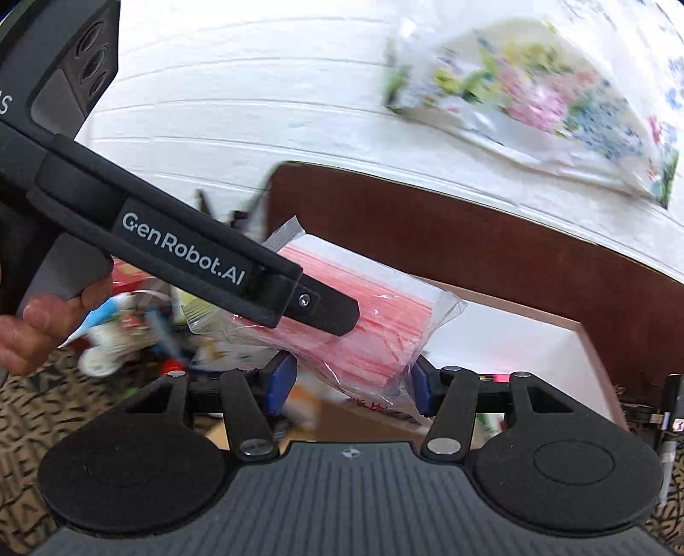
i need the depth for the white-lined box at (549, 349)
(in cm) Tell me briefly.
It's roughly 40.9 centimeters from the lens.
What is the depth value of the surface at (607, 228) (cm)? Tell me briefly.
Close to 36.4 centimeters.
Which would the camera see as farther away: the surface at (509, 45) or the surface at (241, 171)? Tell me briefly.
The surface at (241, 171) sits farther back.
